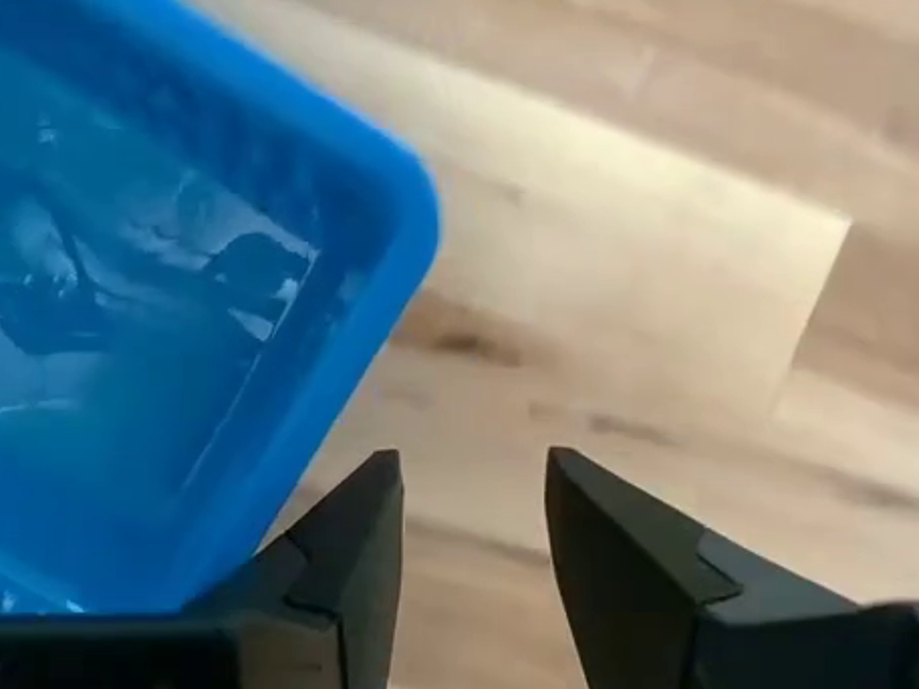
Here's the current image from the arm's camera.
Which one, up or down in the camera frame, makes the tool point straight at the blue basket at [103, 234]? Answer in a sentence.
In the camera picture, the vertical way to aim at the blue basket is up.
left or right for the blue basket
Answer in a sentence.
Measured against the claw, the blue basket lies left.
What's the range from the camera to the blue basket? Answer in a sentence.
The blue basket has a depth from the camera of 13.7 cm.
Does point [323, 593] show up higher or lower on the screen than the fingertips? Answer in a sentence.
Point [323, 593] is lower in the camera image.
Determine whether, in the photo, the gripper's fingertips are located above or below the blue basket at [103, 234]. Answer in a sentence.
The gripper's fingertips appear below the blue basket at [103, 234] in the photo.
